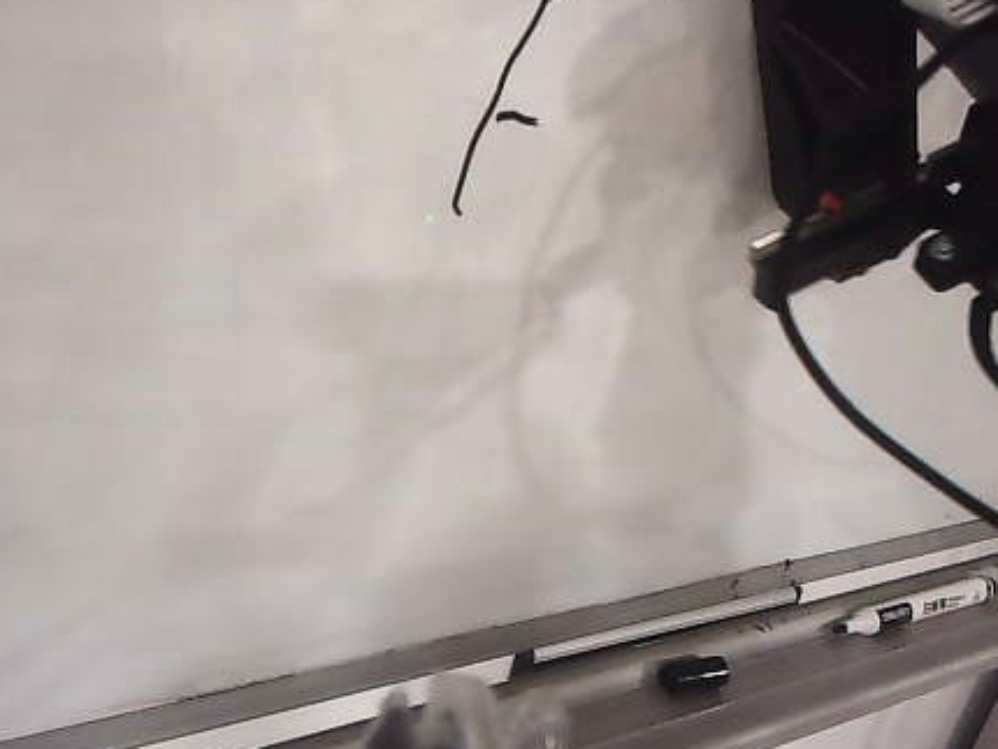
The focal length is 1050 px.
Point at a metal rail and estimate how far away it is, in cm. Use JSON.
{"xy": [221, 738], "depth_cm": 41.9}
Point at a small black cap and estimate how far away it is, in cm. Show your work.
Pixel: (695, 675)
Endpoints: (653, 681), (726, 668)
Size in the image = sqrt((726 - 653)**2 + (681 - 668)**2) = 74 px
Real size ~ 3.9 cm
Distance = focal length * real size / size in the image = 1050 * 3.9 / 74 = 55.3 cm
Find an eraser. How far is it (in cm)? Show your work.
Pixel: (829, 42)
Endpoints: (754, 46), (914, 43)
Size in the image = sqrt((914 - 754)**2 + (46 - 43)**2) = 160 px
Real size ~ 5.6 cm
Distance = focal length * real size / size in the image = 1050 * 5.6 / 160 = 36.8 cm
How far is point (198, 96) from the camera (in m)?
0.298
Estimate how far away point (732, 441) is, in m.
0.503
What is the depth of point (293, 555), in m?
0.401
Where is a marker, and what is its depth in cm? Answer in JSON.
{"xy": [917, 604], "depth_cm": 62.0}
